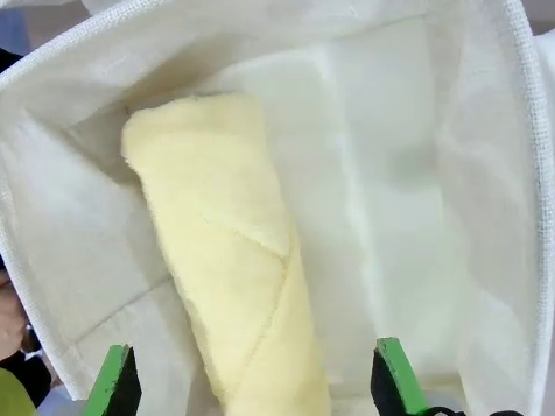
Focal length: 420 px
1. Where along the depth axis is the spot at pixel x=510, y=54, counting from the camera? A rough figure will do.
11 cm
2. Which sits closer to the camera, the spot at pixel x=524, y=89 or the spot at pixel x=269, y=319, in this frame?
the spot at pixel x=524, y=89
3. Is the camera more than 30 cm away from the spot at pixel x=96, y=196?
no
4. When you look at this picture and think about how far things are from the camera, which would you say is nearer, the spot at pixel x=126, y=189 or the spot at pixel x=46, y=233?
the spot at pixel x=46, y=233
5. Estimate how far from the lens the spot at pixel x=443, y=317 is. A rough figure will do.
26 cm
